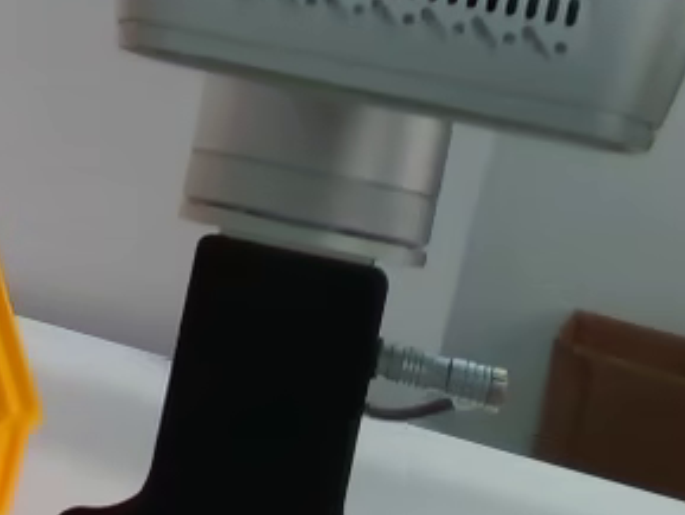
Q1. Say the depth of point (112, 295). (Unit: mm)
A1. approximately 839 mm

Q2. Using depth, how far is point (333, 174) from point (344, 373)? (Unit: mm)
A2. approximately 36 mm

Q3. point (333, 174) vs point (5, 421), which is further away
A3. point (5, 421)

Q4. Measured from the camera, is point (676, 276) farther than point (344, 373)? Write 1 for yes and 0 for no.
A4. 1

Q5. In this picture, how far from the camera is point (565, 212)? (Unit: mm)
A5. approximately 3098 mm

